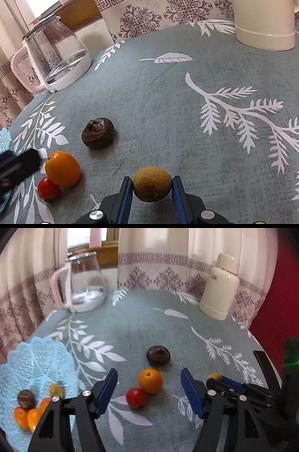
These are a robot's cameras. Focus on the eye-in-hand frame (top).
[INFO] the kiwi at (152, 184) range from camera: 11.1 cm
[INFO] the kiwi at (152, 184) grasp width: 2.6 cm
